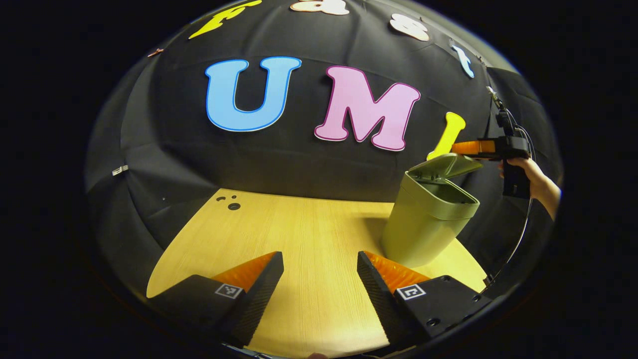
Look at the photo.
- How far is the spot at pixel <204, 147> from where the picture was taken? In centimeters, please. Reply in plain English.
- 49.4 cm.
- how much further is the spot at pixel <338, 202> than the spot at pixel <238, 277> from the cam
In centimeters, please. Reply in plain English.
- 65.5 cm more distance.
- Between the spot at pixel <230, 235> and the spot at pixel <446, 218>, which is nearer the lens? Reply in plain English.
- The spot at pixel <446, 218> is nearer.
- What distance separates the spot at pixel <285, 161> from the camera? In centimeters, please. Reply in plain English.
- The depth is 57.6 cm.
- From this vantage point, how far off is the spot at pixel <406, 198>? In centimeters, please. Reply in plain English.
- It's about 38.8 cm away.
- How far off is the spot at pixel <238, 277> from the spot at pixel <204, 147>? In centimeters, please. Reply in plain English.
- Roughly 61.7 cm.
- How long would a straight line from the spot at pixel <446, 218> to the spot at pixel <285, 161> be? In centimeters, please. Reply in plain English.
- Looks like 54.3 cm.
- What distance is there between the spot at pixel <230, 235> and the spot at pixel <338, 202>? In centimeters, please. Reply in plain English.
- It's about 49.4 cm.
